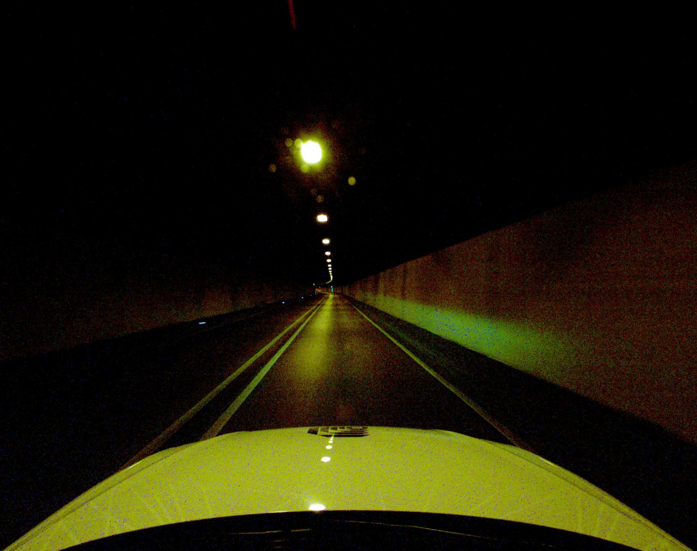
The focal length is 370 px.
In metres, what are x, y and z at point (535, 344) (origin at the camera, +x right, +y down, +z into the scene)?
(2.95, 1.09, 5.97)

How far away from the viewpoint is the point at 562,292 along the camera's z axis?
5.35 m

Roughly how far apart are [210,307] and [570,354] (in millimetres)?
16909

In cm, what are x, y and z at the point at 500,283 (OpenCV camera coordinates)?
(289, 16, 722)

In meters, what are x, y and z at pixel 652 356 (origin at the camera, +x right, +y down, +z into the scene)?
(3.04, 0.81, 3.83)

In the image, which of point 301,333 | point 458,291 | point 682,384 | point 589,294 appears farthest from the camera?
point 301,333

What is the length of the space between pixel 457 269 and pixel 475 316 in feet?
5.64

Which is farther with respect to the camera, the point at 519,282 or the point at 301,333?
the point at 301,333

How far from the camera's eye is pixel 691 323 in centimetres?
345

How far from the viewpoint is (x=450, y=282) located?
10.4 m

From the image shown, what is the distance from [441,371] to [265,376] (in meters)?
3.29

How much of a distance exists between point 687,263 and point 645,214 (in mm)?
709

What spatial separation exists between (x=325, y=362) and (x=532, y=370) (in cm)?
396

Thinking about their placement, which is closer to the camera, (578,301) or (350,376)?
(578,301)

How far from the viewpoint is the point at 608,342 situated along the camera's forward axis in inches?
174

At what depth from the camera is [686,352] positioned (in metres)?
3.48

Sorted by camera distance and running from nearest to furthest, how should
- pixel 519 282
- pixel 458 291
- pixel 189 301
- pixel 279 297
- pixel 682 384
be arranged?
pixel 682 384 < pixel 519 282 < pixel 458 291 < pixel 189 301 < pixel 279 297

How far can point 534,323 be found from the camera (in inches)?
237

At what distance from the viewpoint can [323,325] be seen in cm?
1622

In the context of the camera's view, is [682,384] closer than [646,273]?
Yes

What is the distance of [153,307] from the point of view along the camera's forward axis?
41.3 ft

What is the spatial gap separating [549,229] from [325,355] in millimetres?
5429

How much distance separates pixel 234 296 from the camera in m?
23.0
